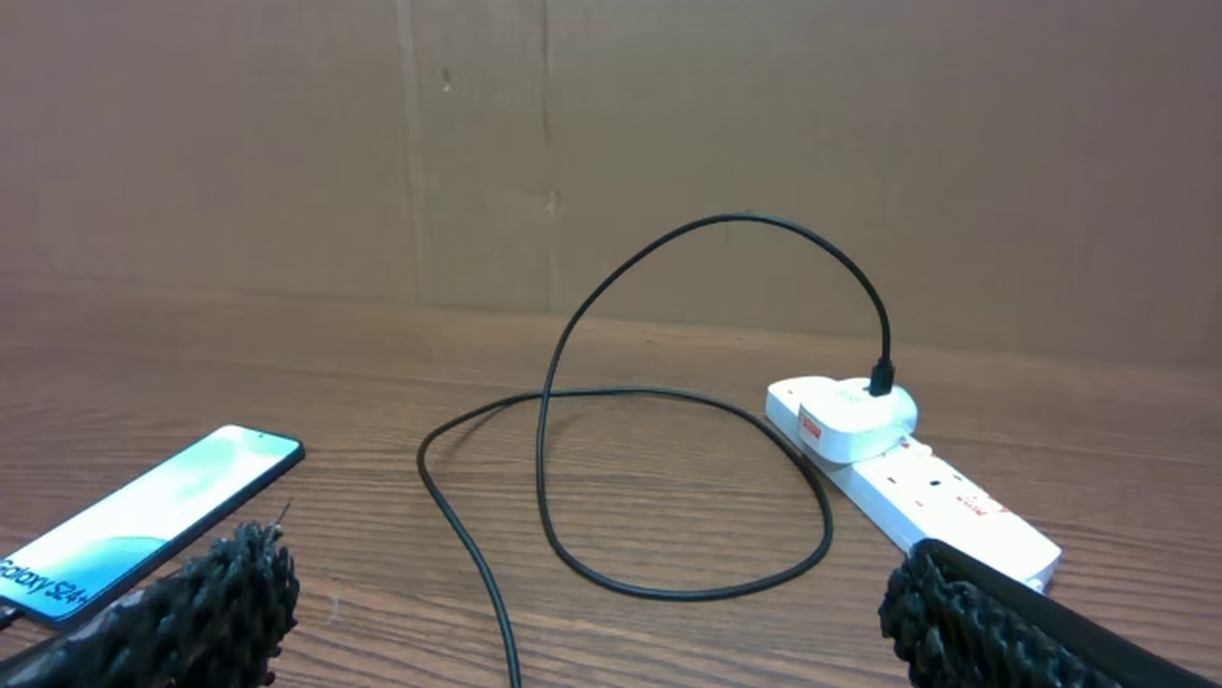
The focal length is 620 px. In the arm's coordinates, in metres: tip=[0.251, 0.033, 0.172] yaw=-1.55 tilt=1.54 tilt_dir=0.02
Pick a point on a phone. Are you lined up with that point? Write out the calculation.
Phone: pixel (79, 566)
Going straight down, the gripper lands: below the picture
Gap right in the picture: about -0.279 m
Gap up in the picture: about 0.168 m
Picture right, in the arm's axes = (cos(yaw), sin(yaw)) = (cos(-1.55), sin(-1.55)) = (0.021, -1.000)
Picture up, in the arm's axes = (-sin(yaw), cos(yaw)) = (1.000, 0.021)
Move = gap right * picture right + gap up * picture up = -0.279 * (0.021, -1.000) + 0.168 * (1.000, 0.021) = (0.162, 0.283) m
New position = tip + move = (0.251, 0.033) + (0.162, 0.283) = (0.413, 0.316) m
Length of the move = sqrt(0.162^2 + 0.283^2) = 0.326 m
Lined up (within 0.02 m)? 0.326 >= 0.02, so no
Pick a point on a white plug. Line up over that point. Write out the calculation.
White plug: pixel (923, 503)
Going straight down, the gripper lands: below the picture
Gap right in the picture: about 0.180 m
Gap up in the picture: about 0.204 m
Picture right, in the arm's axes = (cos(yaw), sin(yaw)) = (cos(-1.55), sin(-1.55)) = (0.021, -1.000)
Picture up, in the arm's axes = (-sin(yaw), cos(yaw)) = (1.000, 0.021)
Move = gap right * picture right + gap up * picture up = 0.180 * (0.021, -1.000) + 0.204 * (1.000, 0.021) = (0.208, -0.176) m
New position = tip + move = (0.251, 0.033) + (0.208, -0.176) = (0.459, -0.143) m
Length of the move = sqrt(0.208^2 + (-0.176)^2) = 0.272 m
Already lined up (within 0.02 m)? 0.272 >= 0.02, so no
